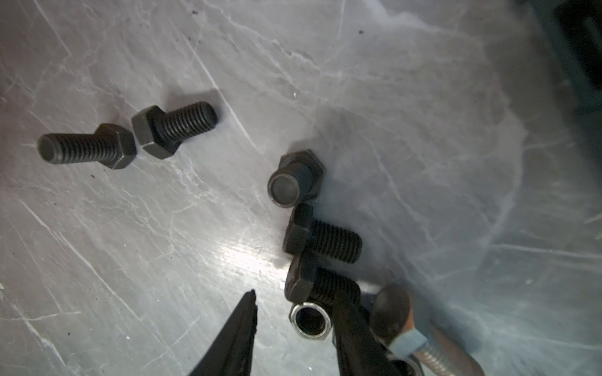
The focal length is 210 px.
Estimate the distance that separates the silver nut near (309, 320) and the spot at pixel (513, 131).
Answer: 11.8 centimeters
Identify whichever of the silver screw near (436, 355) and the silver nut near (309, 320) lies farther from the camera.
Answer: the silver nut
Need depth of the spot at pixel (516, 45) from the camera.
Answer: 7.8 centimeters
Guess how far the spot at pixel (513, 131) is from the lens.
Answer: 8.3 centimeters
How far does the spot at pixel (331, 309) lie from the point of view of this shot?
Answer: 10.1 centimeters
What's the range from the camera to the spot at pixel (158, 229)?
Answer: 13.2 centimeters
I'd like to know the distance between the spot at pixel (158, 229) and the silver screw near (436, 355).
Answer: 15.4 centimeters
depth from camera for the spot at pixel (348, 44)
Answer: 9.1 centimeters
